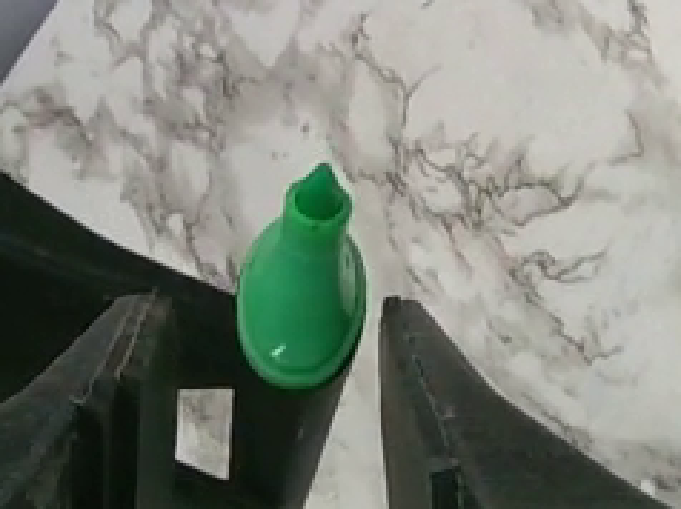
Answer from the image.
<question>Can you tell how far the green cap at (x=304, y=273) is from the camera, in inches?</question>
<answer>5.4 in.</answer>
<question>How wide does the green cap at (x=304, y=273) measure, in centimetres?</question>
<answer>1.6 cm.</answer>
